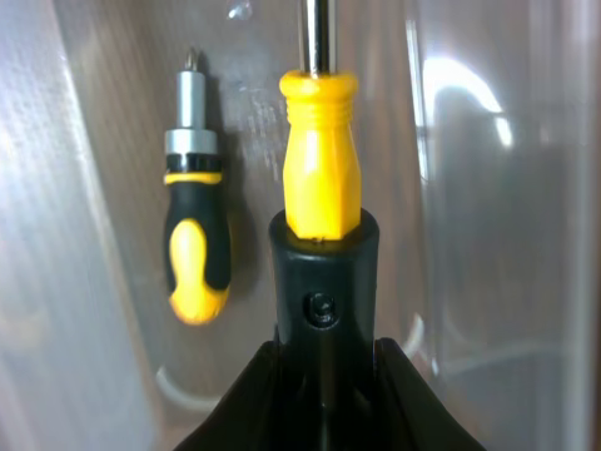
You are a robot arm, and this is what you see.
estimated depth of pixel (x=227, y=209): 21 cm.
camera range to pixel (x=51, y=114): 19 cm.
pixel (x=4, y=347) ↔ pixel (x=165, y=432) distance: 9 cm.
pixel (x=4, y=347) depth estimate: 21 cm.
